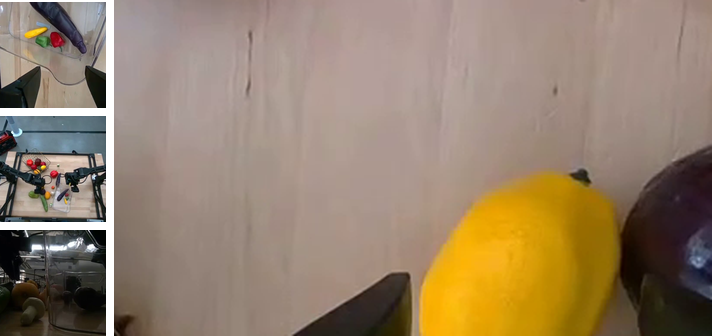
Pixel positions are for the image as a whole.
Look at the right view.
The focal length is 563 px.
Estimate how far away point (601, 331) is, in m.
0.179
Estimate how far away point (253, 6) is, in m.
0.187
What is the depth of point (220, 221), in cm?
18.9
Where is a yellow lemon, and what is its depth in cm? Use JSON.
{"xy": [517, 291], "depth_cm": 13.6}
